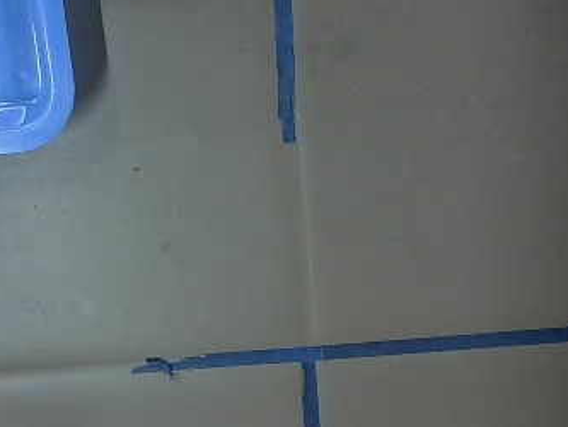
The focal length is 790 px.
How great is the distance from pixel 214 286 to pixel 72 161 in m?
0.116

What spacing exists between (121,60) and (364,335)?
0.739 feet

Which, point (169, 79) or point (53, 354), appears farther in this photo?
point (53, 354)

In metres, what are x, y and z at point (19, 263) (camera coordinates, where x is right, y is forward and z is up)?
(-0.164, 0.480, -0.031)

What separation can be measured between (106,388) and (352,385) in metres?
0.158

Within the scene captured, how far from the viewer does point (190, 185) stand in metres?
0.468

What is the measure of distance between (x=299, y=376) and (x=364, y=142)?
0.517 ft

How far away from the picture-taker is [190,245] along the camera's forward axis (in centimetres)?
48.0

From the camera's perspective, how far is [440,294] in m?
0.497

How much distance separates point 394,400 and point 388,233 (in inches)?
4.51

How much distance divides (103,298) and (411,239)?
0.193 meters

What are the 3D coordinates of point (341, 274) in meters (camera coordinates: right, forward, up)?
(0.035, 0.490, -0.037)

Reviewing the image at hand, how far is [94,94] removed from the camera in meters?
0.448

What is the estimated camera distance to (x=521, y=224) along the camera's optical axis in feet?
1.587

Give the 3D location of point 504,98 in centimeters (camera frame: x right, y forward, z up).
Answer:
(12.5, 45.8, 6.6)

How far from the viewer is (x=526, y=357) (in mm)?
513

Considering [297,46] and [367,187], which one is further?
[367,187]

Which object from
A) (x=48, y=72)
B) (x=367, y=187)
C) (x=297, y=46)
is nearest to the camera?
(x=48, y=72)

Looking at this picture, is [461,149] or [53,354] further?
[53,354]

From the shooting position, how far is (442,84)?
0.454 m

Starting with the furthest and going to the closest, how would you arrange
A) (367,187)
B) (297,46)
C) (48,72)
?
(367,187)
(297,46)
(48,72)

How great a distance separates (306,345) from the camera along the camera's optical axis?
1.657 feet

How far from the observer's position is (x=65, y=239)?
47.6 cm
